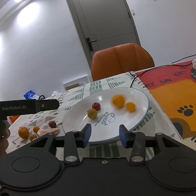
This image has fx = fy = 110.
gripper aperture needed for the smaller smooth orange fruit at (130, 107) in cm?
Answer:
approximately 2.4 cm
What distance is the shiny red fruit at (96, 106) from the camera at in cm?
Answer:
approximately 30.9 cm
